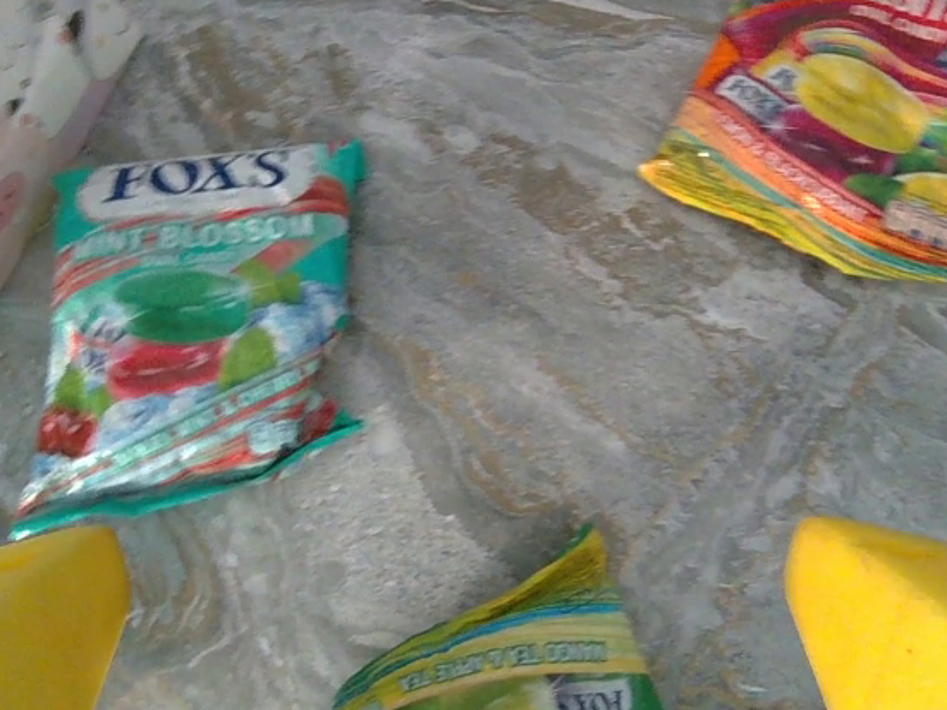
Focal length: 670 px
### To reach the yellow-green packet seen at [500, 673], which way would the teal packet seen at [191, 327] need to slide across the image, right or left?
right

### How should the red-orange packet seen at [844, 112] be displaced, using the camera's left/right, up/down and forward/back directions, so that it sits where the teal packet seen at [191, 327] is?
left 247 millimeters; down 82 millimeters; back 7 millimeters

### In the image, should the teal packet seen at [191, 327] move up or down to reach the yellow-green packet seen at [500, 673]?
down

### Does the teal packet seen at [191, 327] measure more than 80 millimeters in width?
yes

